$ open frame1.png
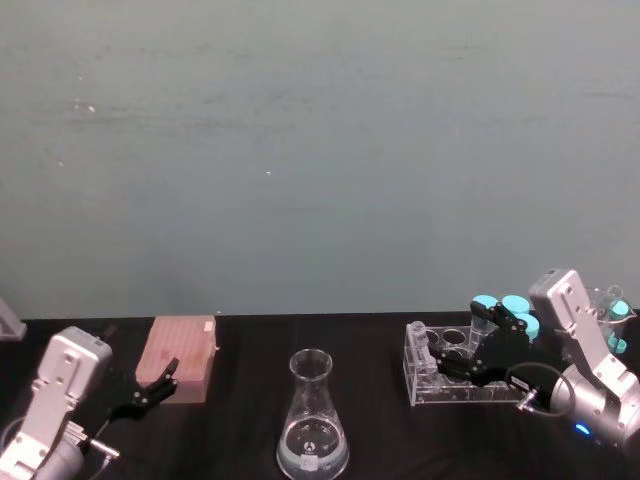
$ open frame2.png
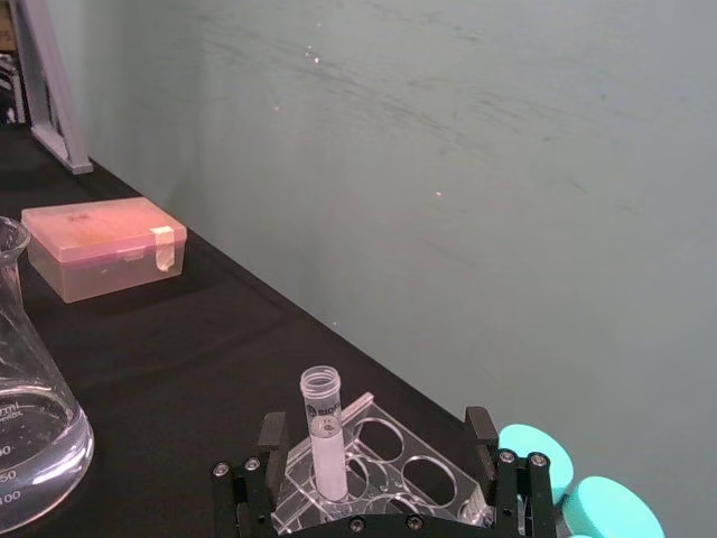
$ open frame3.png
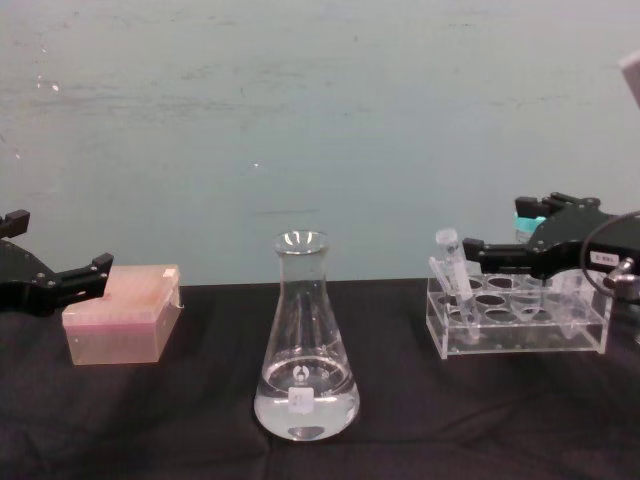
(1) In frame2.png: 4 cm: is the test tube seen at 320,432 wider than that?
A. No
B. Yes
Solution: A. No
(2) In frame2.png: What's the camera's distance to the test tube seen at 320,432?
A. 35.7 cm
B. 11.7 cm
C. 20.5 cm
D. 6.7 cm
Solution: C. 20.5 cm
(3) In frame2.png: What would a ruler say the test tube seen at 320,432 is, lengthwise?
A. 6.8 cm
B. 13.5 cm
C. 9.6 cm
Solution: A. 6.8 cm
